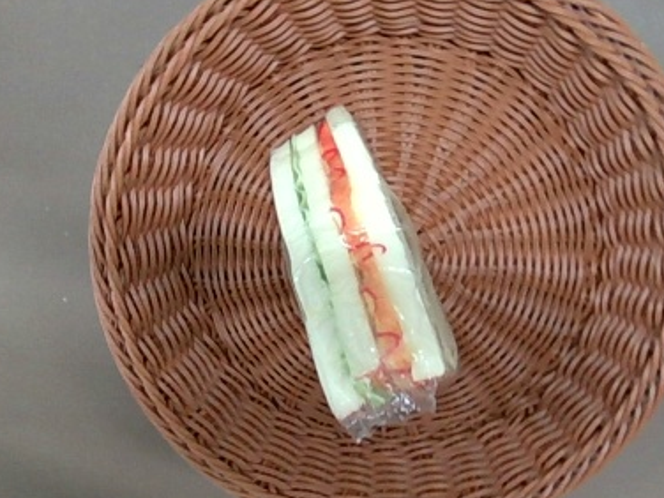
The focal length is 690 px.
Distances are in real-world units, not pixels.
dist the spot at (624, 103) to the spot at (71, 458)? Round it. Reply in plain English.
Just about 37 centimetres.
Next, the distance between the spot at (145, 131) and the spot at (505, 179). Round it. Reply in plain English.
Around 18 centimetres, point to point.
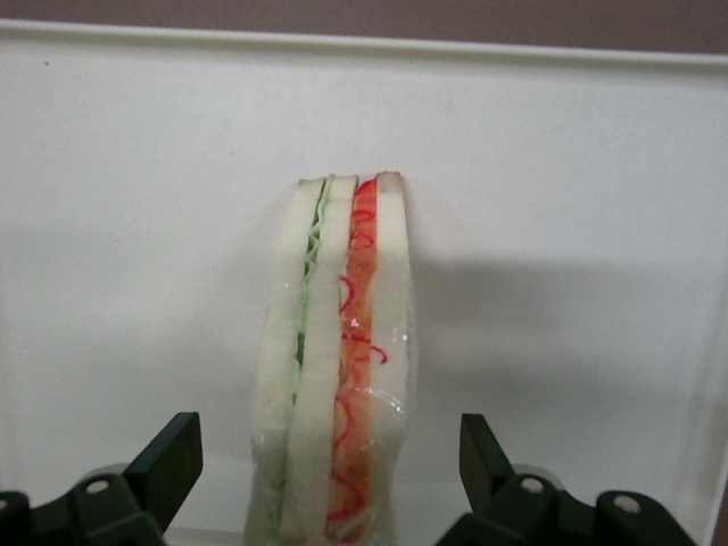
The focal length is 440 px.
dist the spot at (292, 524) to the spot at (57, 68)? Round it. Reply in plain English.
Just about 21 centimetres.
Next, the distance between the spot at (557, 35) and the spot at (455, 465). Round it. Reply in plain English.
Around 20 centimetres, point to point.
